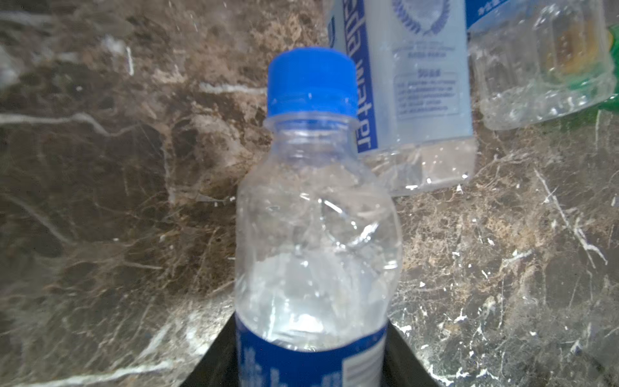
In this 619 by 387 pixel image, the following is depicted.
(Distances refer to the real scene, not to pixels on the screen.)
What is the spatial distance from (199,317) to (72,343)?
5.6cm

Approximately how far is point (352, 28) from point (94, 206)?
0.15 metres

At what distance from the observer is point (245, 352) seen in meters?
0.06

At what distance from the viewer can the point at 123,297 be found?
0.363ft

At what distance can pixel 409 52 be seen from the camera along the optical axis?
0.09 metres

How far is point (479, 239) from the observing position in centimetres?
18.7

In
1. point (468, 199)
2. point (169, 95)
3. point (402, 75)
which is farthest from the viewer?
point (468, 199)

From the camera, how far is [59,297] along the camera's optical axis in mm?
103

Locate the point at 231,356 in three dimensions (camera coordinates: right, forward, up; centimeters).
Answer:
(-2.4, 6.9, -4.8)

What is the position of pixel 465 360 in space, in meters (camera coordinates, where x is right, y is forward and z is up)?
(0.138, 0.188, -0.136)

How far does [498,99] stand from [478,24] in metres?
0.06

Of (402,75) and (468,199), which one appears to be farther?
(468,199)

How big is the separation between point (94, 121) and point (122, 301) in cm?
8.4

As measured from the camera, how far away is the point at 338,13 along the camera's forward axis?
0.11 m

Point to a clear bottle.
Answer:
(418, 100)

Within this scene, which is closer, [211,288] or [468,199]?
[211,288]

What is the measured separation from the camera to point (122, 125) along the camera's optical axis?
0.352 feet

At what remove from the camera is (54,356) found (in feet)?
0.34
